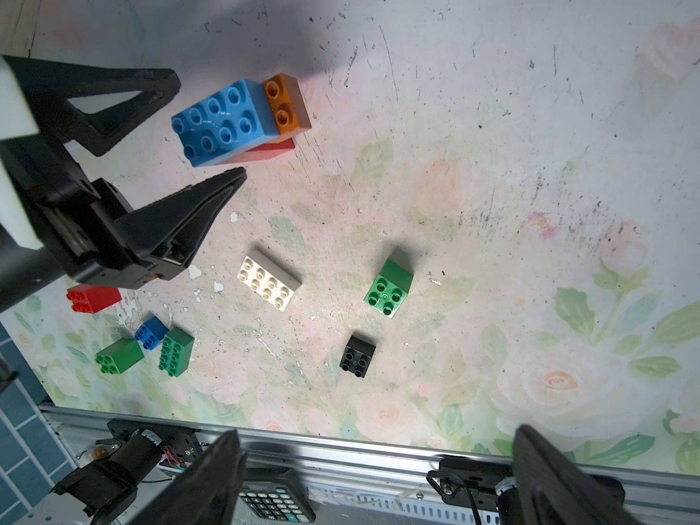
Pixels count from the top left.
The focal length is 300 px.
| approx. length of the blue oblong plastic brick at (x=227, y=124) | 6.7 centimeters |
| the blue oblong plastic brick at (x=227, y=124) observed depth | 19.2 centimeters |
